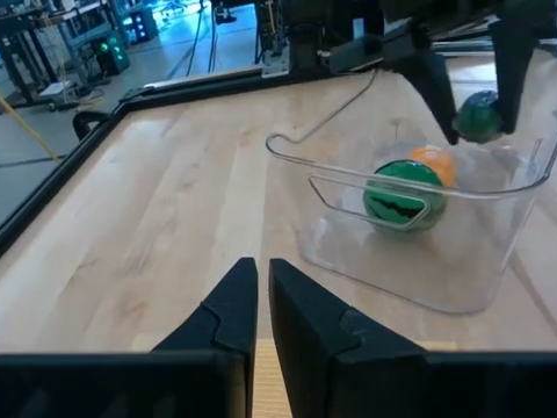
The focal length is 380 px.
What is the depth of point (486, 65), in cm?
57.5
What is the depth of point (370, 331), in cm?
6.4
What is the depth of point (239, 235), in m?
0.372
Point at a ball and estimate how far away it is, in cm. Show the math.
Pixel: (438, 158)
Opposite edges: (419, 148), (455, 175)
Span in pixels = √((455 - 419)² + (175 - 148)²) = 45 px
Actual span ≈ 4.2 cm
Depth = focal length · actual span / span in pixels = 380 · 4.2 / 45 = 35.5 cm
